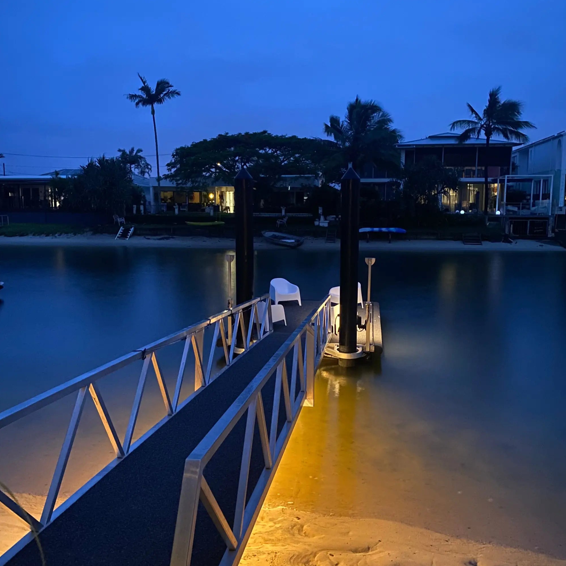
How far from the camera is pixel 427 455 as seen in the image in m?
6.28

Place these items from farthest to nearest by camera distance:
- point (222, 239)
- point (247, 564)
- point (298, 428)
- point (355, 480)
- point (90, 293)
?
point (222, 239) → point (90, 293) → point (298, 428) → point (355, 480) → point (247, 564)

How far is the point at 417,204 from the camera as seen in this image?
36.6m

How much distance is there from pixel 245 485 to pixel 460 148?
41374 mm

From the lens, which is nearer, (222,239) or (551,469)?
(551,469)

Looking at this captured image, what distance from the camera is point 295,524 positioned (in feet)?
15.6

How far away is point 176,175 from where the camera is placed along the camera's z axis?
4032 cm

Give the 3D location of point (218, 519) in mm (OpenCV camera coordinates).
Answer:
(-314, 1153, 2633)

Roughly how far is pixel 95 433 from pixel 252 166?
110ft

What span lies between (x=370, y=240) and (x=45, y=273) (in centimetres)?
2055

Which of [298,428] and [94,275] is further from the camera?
[94,275]

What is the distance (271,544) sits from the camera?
4352mm

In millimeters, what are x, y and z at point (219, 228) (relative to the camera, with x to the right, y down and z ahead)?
(-4354, -3752, 37033)

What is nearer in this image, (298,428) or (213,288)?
(298,428)

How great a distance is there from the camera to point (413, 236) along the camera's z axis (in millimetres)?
35245

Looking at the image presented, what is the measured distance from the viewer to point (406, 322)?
42.7ft

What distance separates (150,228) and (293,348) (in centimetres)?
3176

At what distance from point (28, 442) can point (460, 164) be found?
39.9m

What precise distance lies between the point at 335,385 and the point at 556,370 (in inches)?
159

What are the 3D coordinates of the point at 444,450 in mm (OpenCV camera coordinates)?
(1908, 1989, 6401)

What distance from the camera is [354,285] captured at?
9.38 metres

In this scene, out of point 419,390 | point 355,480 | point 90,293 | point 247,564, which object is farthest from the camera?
point 90,293

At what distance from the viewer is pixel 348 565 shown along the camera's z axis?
4.10 metres
